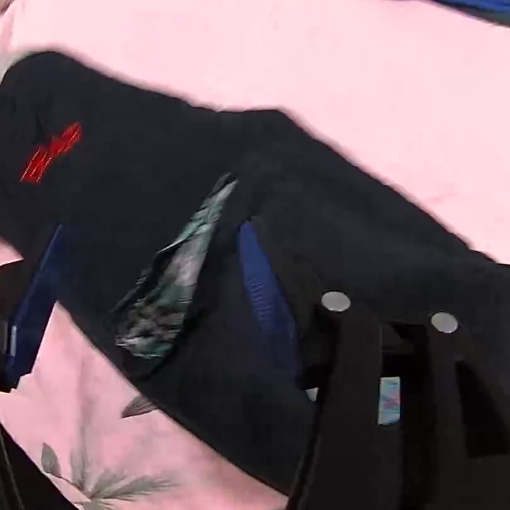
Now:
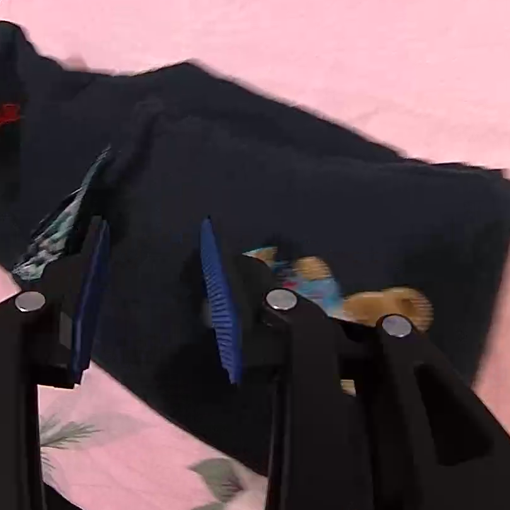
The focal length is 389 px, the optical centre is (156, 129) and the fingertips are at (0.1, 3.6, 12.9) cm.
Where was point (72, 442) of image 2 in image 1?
[143, 495]
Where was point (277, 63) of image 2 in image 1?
[356, 122]
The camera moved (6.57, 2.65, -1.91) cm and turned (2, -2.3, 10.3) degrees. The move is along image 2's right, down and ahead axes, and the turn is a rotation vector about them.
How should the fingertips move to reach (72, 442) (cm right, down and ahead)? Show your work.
In image 1: (143, 495)
Lens distortion: too large to triangulate
Estimated depth ≈ 13.4 cm
Right of the camera ≈ -3.9 cm
Down from the camera ≈ 14.6 cm
Offset = (right, down, depth) − fingertips = (-3.9, 14.6, 13.4) − (0.1, 3.6, 12.9) = (-4.0, 11.0, 0.5) cm
Would closing now pinch that exact spot? no
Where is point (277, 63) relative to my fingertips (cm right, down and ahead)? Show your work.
In image 1: (356, 122)
Lens distortion: too large to triangulate
Estimated depth ≈ 26.6 cm
Right of the camera ≈ 8.6 cm
Down from the camera ≈ -4.7 cm
Offset = (right, down, depth) − fingertips = (8.6, -4.7, 26.6) − (0.1, 3.6, 12.9) = (8.5, -8.3, 13.7) cm
Would closing now pinch that exact spot? no
